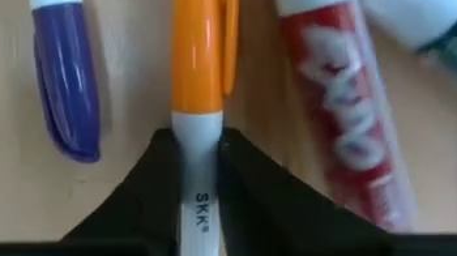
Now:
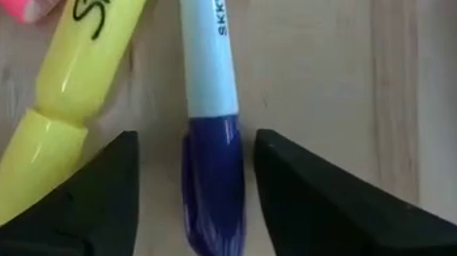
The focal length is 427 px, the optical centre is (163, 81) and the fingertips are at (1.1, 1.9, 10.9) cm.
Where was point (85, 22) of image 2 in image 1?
out of view
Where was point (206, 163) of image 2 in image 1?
[51, 51]
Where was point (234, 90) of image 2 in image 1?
out of view
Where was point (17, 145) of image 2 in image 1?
out of view
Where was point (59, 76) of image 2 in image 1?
out of view
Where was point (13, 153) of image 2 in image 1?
out of view
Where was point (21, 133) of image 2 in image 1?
out of view
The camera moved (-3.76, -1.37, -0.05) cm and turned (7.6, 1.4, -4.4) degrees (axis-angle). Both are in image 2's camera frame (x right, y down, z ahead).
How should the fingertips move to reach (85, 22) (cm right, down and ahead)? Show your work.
Same point in image 1: out of view, so can't triangulate
Estimated depth ≈ 9.1 cm
Right of the camera = (x - centre x) * depth / focal length = (85 - 163) * 9.1 / 427 = -1.7 cm
Down from the camera = (y - centre y) * depth / focal length = (22 - 81) * 9.1 / 427 = -1.3 cm
Offset = (right, down, depth) - fingertips = (-1.7, -1.3, 9.1) - (1.1, 1.9, 10.9) = (-2.8, -3.2, -1.8) cm
Would the fingertips close on that exact spot? no
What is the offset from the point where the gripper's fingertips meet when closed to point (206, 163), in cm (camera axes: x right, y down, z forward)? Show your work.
Same point in image 1: (51, 51)
Lens distortion: small
With the camera's turn undone = (51, 51) rotated by (-7.6, -1.4, 4.4) degrees = (40, 99)
Disparity in x = 40 - 206 = -166 px
Pixels from centre = 40 - 163 = -123 px
Depth = (focal length * move right - pixels from centre * move ahead) / disparity = (427 * (-3.76) - (-123) * (-0.05)) / (-166) = (-1605.52 - 6.15) / (-166) = -1611.67 / (-166) = 9.7 cm
Right of the camera = (x - centre x) * depth / focal length = (206 - 163) * 9.7 / 427 = 1.0 cm
Down from the camera = (y - centre y) * depth / focal length = (163 - 81) * 9.7 / 427 = 1.9 cm
Offset = (right, down, depth) - fingertips = (1.0, 1.9, 9.7) - (1.1, 1.9, 10.9) = (-0.1, 0.0, -1.2) cm
Would the fingertips close on that exact spot? yes
